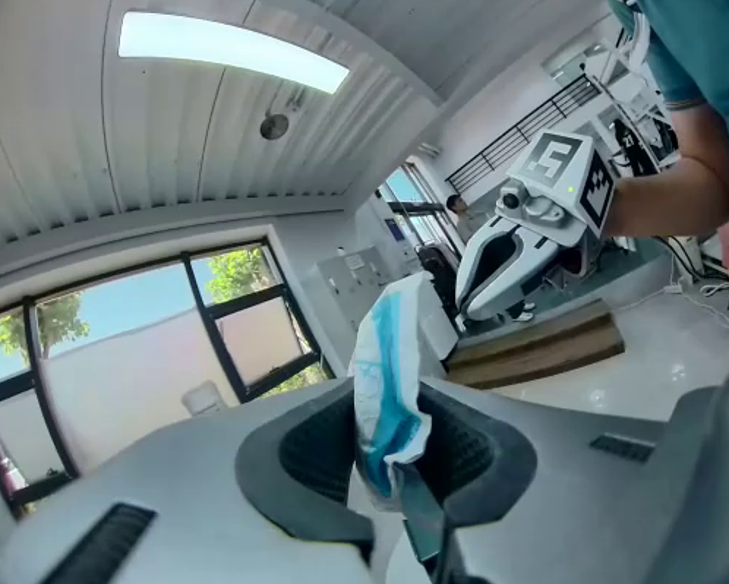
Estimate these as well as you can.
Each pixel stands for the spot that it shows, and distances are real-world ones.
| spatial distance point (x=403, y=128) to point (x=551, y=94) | 8.43 m. |
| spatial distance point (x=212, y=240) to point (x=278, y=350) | 1.53 m. |
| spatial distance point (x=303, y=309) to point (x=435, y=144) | 9.58 m. |
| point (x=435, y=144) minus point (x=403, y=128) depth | 5.90 m. |
